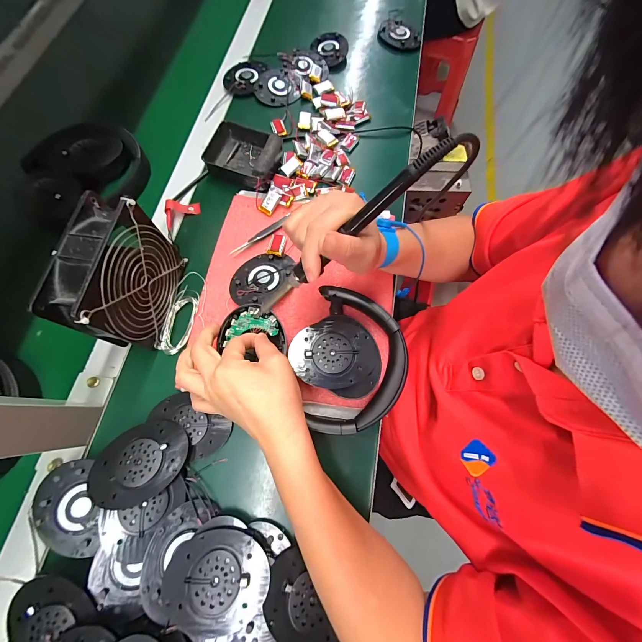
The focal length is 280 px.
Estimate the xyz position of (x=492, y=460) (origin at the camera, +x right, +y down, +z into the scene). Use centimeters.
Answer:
(13.3, 10.8, 21.9)

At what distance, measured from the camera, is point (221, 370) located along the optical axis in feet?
0.774

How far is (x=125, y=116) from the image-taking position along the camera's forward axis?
4.572 ft

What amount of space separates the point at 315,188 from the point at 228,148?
15.0cm

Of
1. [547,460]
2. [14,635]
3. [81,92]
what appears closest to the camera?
[547,460]

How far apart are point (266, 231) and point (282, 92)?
28.3 cm

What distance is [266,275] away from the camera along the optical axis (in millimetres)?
345

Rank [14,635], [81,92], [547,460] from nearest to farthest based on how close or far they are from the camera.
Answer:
[547,460] → [14,635] → [81,92]

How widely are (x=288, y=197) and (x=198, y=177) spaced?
0.141 meters

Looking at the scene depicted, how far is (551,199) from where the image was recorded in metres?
0.265

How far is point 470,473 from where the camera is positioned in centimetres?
23.0

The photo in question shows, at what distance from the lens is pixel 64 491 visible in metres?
0.263

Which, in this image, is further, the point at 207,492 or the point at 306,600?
the point at 207,492

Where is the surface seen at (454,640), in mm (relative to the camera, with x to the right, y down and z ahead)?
(86, 206, 183)

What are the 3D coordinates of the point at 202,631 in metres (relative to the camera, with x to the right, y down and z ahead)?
(-0.095, 0.248, 0.226)

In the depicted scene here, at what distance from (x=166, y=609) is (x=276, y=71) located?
707 mm

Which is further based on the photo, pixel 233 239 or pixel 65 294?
pixel 233 239

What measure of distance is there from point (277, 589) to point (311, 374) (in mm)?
183

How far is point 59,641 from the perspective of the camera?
227mm

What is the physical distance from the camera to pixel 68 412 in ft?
0.870

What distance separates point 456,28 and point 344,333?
1409mm

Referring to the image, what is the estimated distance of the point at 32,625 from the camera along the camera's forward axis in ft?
0.765

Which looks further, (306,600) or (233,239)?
(233,239)
